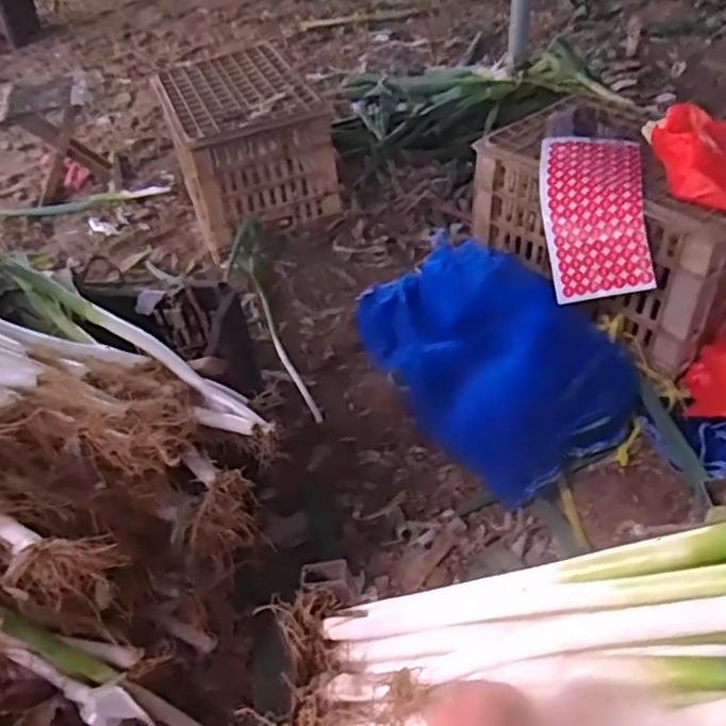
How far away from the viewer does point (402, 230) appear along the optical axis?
1.598 meters

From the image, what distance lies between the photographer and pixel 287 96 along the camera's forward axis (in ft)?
4.942

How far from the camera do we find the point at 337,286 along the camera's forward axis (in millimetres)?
1486

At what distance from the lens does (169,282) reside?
152.8 cm

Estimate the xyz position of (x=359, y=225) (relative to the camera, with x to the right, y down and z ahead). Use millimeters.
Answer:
(-9, -321, 1570)

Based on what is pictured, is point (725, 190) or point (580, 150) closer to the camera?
point (725, 190)

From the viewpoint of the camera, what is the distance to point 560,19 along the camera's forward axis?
2558 millimetres

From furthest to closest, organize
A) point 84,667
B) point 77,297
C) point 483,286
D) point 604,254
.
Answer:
point 483,286 > point 604,254 > point 77,297 > point 84,667

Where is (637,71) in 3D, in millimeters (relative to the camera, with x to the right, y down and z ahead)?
(874, -929, 2150)

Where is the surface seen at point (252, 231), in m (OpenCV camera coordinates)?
(-0.259, -0.309, 1.585)

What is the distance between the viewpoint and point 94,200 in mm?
1821

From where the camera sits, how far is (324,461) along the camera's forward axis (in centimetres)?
107.7

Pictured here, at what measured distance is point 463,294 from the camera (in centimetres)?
121.4

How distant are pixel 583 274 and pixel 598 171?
174 mm

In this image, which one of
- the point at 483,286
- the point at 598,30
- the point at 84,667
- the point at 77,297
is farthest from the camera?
the point at 598,30

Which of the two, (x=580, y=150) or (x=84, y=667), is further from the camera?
(x=580, y=150)

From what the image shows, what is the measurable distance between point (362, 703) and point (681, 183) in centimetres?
87.5

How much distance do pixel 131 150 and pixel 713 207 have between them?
1727 millimetres

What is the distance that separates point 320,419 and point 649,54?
1.771 meters

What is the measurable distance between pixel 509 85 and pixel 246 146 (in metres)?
0.930

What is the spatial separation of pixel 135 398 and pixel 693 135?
924 millimetres

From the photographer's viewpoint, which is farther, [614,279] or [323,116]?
[323,116]

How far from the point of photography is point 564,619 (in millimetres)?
542
